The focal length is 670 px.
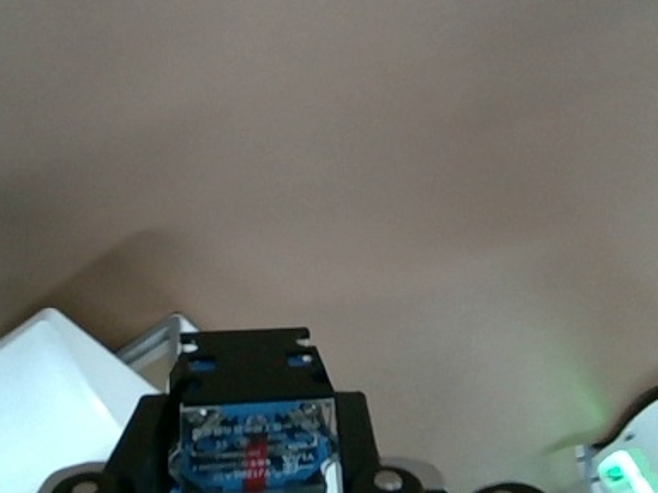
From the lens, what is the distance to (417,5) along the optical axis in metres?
0.399

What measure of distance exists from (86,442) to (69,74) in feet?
0.782

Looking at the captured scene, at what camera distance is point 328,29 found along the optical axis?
39.6cm

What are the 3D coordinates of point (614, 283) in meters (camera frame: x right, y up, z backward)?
(0.236, -0.029, -0.566)

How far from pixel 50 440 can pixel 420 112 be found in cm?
32.4

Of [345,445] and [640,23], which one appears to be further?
[640,23]

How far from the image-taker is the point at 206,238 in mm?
465

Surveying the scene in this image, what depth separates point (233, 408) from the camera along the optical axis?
141 mm

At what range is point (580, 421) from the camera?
2.175 ft

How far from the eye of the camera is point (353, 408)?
152mm

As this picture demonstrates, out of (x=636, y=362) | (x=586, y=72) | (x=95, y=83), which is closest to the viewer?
(x=95, y=83)

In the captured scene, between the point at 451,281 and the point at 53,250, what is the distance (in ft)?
0.974

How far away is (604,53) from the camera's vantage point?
0.441 m

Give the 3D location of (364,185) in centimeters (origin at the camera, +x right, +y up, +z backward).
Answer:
(2.4, 4.3, -46.5)

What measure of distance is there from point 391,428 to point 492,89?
324mm

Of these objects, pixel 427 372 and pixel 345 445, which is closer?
pixel 345 445

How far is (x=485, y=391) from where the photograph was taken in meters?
0.611

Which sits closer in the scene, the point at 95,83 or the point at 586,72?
the point at 95,83

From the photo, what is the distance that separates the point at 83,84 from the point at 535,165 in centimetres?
31.4

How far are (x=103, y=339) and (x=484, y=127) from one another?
0.318m

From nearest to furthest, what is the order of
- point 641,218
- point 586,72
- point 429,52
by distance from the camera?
point 429,52 < point 586,72 < point 641,218

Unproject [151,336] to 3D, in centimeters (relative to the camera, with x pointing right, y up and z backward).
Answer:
(-13.2, -6.6, -49.5)

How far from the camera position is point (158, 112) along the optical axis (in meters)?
0.406
